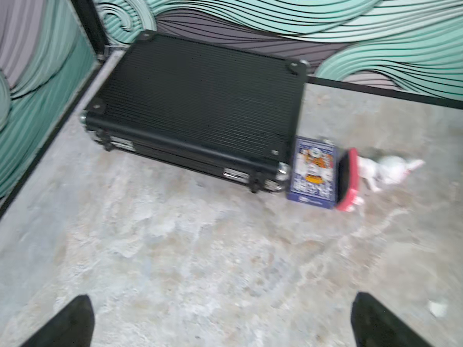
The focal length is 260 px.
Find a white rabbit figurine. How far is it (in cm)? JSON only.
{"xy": [392, 168], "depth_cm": 34.0}
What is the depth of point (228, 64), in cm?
40.7
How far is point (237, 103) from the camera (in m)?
0.37
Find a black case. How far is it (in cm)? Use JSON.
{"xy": [199, 105], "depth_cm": 36.7}
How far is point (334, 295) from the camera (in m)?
0.30
